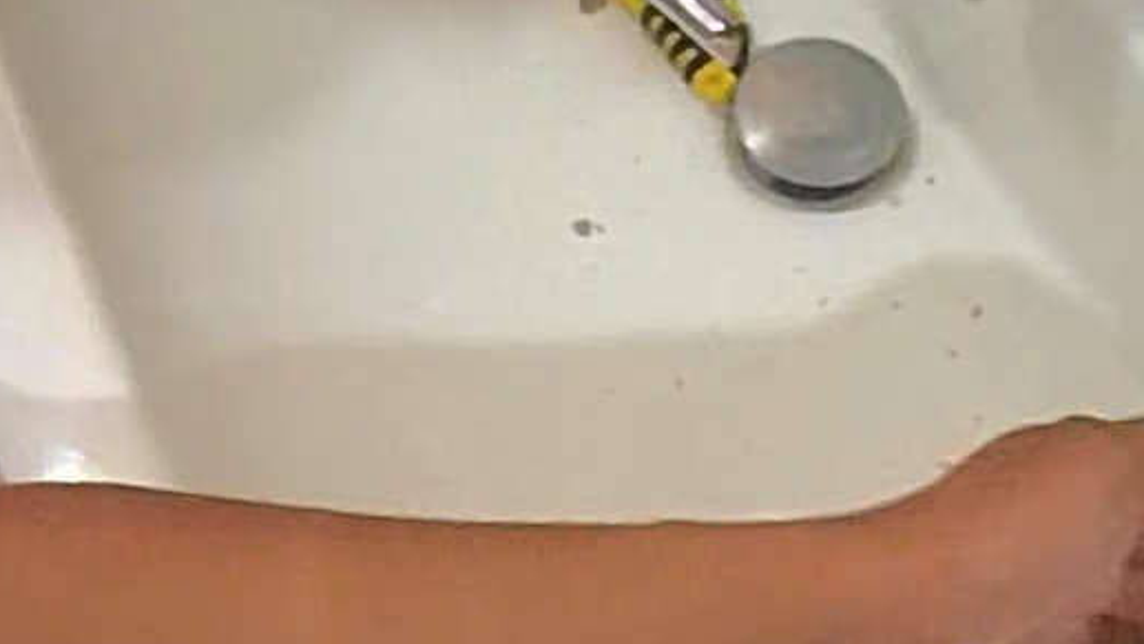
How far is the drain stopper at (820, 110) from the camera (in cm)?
55.2
